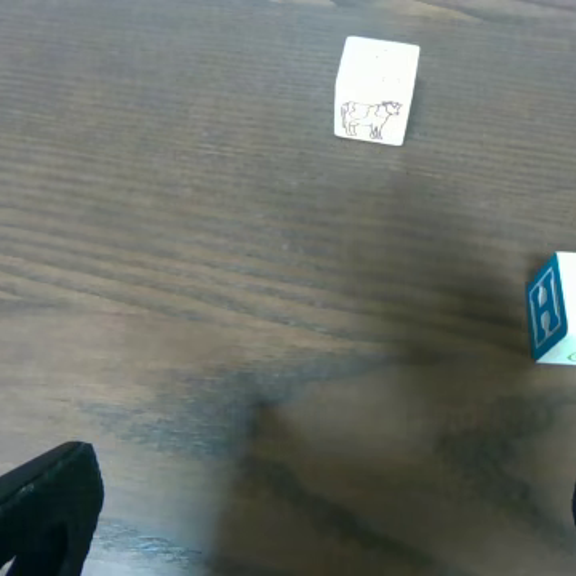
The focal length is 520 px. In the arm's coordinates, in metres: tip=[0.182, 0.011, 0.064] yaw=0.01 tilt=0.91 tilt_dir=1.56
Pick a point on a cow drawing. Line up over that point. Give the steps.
Cow drawing: pixel (359, 114)
Going straight down, the gripper lands at: (323, 503)
Error right in the picture: about 0.013 m
Error up in the picture: about 0.147 m
Picture right, in the arm's axes = (cos(yaw), sin(yaw)) = (cos(0.01), sin(0.01)) = (1.000, 0.010)
Picture up, in the arm's axes = (-sin(yaw), cos(yaw)) = (-0.010, 1.000)
Move = error right * picture right + error up * picture up = 0.013 * (1.000, 0.010) + 0.147 * (-0.010, 1.000) = (0.012, 0.147) m
Goal = tip + move = (0.182, 0.011) + (0.012, 0.147) = (0.194, 0.158) m
Distance to move = sqrt(0.012^2 + 0.147^2) = 0.147 m
Lined up before moving (within 0.02 m)? 0.147 >= 0.02, so no
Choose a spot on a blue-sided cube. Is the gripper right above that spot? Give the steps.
Blue-sided cube: pixel (544, 295)
Going straight down, the gripper lands at: (323, 503)
Error right in the picture: about 0.076 m
Error up in the picture: about 0.065 m
Picture right, in the arm's axes = (cos(yaw), sin(yaw)) = (cos(0.01), sin(0.01)) = (1.000, 0.010)
Picture up, in the arm's axes = (-sin(yaw), cos(yaw)) = (-0.010, 1.000)
Move = error right * picture right + error up * picture up = 0.076 * (1.000, 0.010) + 0.065 * (-0.010, 1.000) = (0.075, 0.066) m
Goal = tip + move = (0.182, 0.011) + (0.075, 0.066) = (0.257, 0.077) m
Distance to move = sqrt(0.075^2 + 0.066^2) = 0.100 m
Lined up (within 0.02 m)? 0.100 >= 0.02, so no
